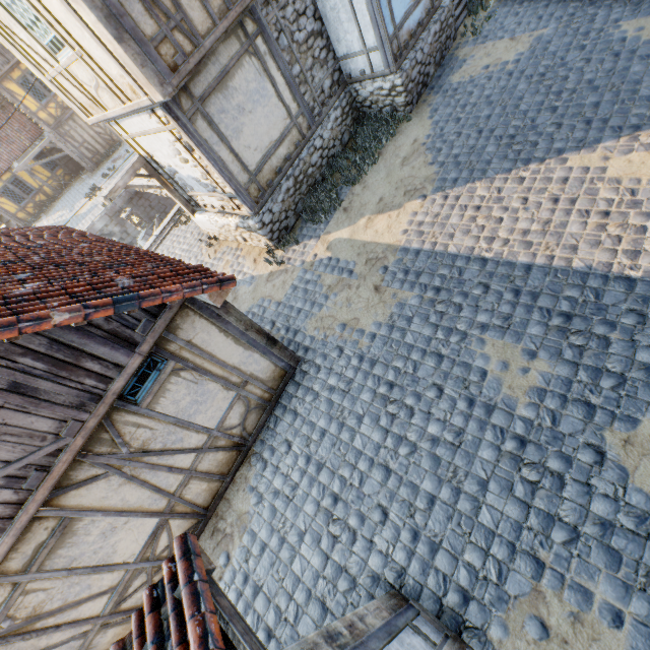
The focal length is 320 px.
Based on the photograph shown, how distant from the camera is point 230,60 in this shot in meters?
6.77

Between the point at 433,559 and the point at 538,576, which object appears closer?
the point at 538,576

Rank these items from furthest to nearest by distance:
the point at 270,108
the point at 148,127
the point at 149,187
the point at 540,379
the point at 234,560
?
the point at 149,187, the point at 270,108, the point at 148,127, the point at 234,560, the point at 540,379

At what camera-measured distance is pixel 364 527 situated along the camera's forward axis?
4727mm

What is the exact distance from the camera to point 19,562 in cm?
380

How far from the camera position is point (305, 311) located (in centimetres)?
730

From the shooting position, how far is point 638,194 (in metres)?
5.19

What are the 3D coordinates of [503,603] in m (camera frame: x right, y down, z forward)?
(2.04, 3.19, 3.72)

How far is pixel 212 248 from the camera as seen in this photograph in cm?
1048

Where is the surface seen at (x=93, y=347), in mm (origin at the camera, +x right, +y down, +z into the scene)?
(-2509, 248, 3529)

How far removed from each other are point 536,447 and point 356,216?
19.8ft

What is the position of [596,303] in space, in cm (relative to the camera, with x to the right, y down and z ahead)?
(395, -32, 473)

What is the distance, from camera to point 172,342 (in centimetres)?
450

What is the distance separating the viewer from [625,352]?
4.30m

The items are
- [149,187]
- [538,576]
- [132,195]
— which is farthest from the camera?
[132,195]

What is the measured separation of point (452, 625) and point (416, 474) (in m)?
1.64

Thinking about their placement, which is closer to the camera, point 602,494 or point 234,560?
point 602,494

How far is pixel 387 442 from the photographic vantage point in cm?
514

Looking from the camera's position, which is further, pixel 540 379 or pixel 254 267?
pixel 254 267

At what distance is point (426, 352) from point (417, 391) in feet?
2.26

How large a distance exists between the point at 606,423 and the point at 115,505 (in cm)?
656

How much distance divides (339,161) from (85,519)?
9.31 metres

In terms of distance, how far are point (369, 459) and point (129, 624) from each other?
4.67 m
